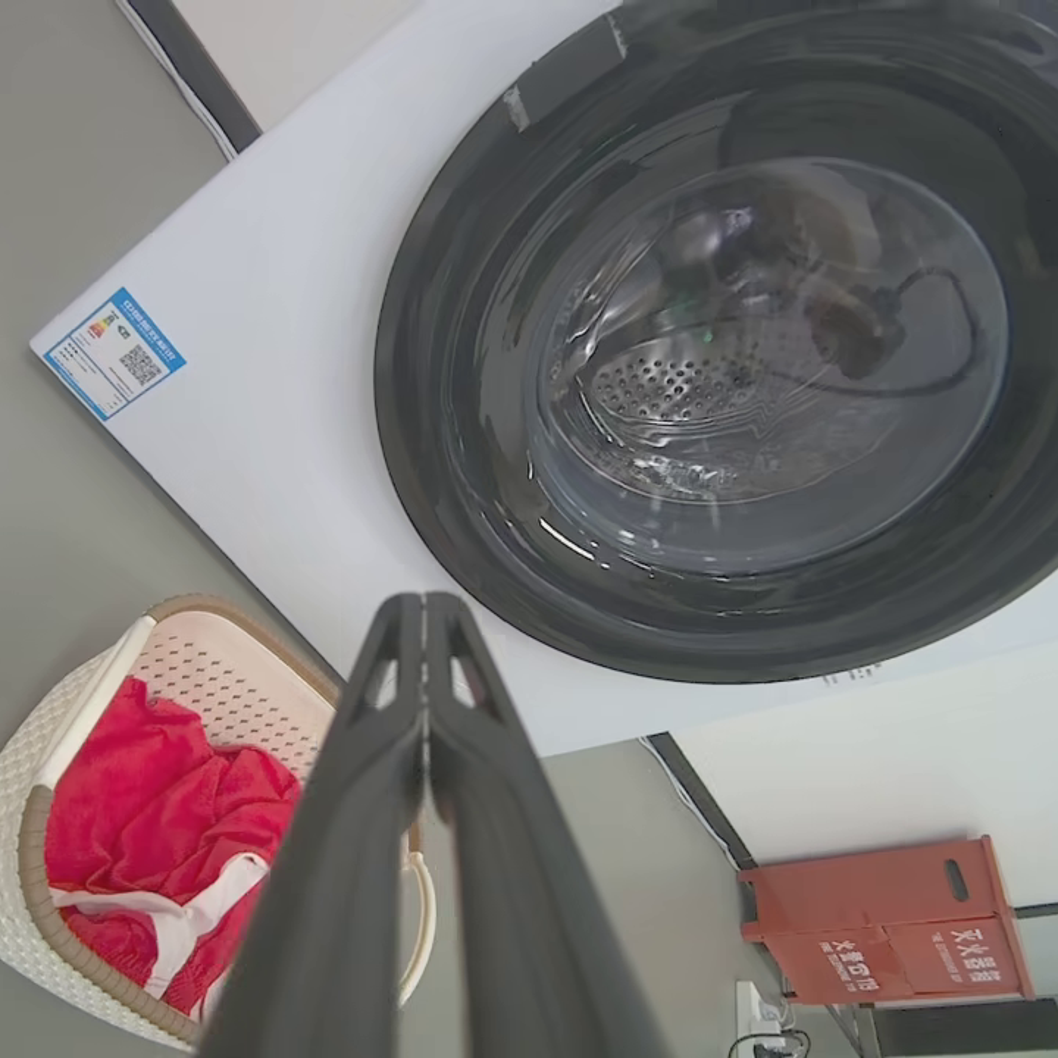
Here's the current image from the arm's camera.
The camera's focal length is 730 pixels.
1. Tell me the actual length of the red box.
around 47.7 cm
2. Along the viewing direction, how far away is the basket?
around 35.5 cm
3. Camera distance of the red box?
around 135.7 cm
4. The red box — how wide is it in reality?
around 32.6 cm
